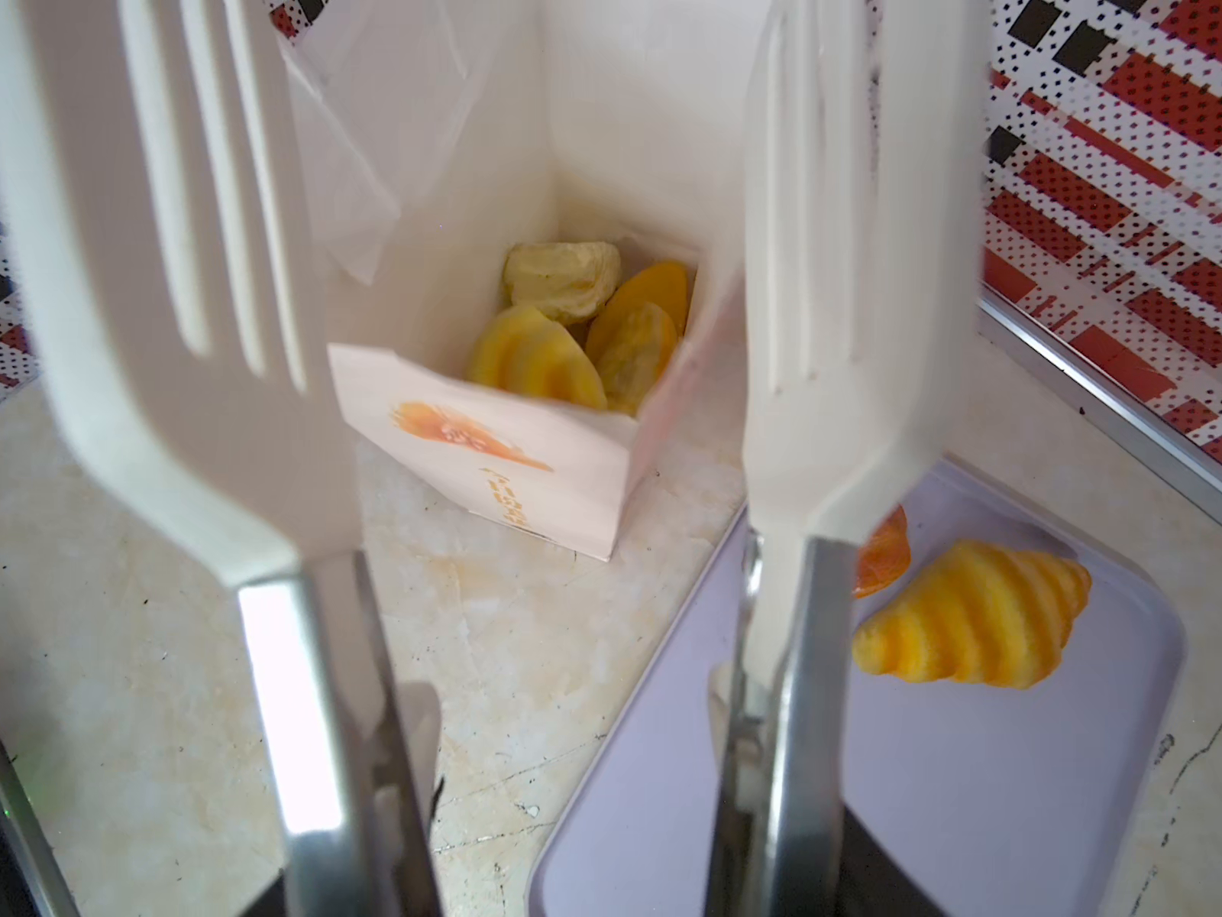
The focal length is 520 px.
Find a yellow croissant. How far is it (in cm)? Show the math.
Pixel: (972, 626)
Edge pixels: (961, 683), (984, 542)
Size in the image = √((984 - 961)² + (683 - 542)²) = 143 px
Real size ≈ 8.0 cm
Depth = focal length · real size / size in the image = 520 · 8.0 / 143 = 29.1 cm
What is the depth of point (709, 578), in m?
0.35
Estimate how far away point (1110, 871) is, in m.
0.29
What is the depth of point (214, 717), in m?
0.35
